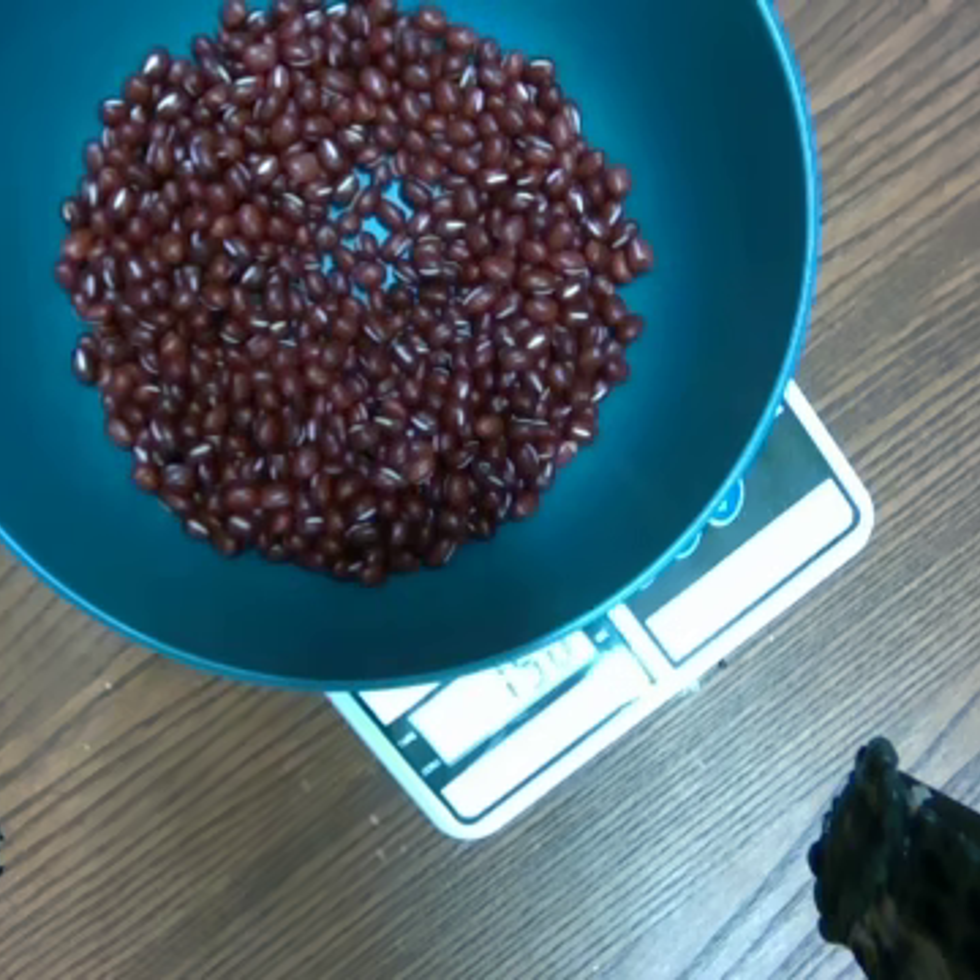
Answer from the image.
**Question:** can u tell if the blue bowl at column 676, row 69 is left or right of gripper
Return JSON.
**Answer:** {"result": "right"}

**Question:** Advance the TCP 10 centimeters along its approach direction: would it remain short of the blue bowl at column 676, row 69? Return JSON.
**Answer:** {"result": true}

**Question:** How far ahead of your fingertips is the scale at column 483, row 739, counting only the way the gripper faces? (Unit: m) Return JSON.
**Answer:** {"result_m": 0.120}

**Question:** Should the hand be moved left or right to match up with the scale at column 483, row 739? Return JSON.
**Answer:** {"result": "right"}

